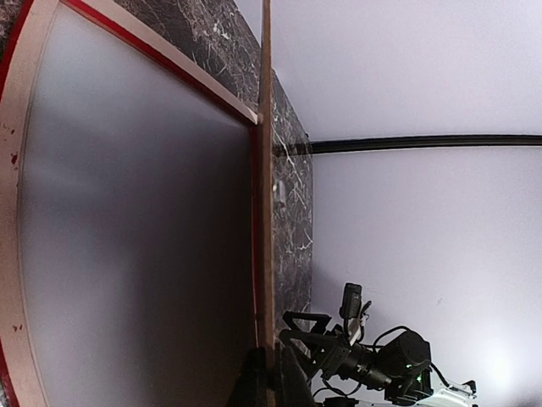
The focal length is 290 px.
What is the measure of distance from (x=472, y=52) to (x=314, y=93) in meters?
0.39

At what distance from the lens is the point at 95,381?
140 mm

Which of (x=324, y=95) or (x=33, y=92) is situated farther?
(x=324, y=95)

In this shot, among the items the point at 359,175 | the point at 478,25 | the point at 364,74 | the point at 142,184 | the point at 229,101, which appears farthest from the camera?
the point at 359,175

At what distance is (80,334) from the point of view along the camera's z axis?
0.14m

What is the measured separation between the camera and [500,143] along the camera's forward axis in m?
0.74

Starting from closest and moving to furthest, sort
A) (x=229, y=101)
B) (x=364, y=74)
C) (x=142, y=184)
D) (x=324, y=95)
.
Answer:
(x=142, y=184)
(x=229, y=101)
(x=364, y=74)
(x=324, y=95)

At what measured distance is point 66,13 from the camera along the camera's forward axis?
12.5cm

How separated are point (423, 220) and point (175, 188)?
80.2 cm

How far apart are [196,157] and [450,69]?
59.0cm

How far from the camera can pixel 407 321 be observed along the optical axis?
75.4 cm

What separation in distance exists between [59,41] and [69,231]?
116 millimetres

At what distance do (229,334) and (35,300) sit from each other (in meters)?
0.25

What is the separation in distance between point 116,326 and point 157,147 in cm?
14.0

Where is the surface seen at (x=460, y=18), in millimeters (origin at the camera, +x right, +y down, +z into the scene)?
(353, -334, 363)

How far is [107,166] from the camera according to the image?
172 mm

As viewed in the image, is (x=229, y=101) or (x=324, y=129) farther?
(x=324, y=129)

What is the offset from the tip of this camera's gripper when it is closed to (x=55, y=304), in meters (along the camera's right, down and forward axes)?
(-0.118, 0.002, 0.034)

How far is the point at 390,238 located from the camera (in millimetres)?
828

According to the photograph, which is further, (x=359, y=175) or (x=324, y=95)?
(x=359, y=175)

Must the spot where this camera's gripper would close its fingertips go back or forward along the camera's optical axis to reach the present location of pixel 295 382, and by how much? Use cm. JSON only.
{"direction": "back", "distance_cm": 2.6}

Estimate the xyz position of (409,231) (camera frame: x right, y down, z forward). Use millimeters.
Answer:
(447, 84, 813)

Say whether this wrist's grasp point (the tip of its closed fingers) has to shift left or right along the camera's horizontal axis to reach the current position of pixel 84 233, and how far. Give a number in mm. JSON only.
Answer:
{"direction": "left", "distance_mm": 111}

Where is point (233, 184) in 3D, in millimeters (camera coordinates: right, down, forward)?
(-37, -25, 355)

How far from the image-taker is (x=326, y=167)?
948 millimetres

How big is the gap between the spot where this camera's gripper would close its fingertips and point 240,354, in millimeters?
295

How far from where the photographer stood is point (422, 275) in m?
0.77
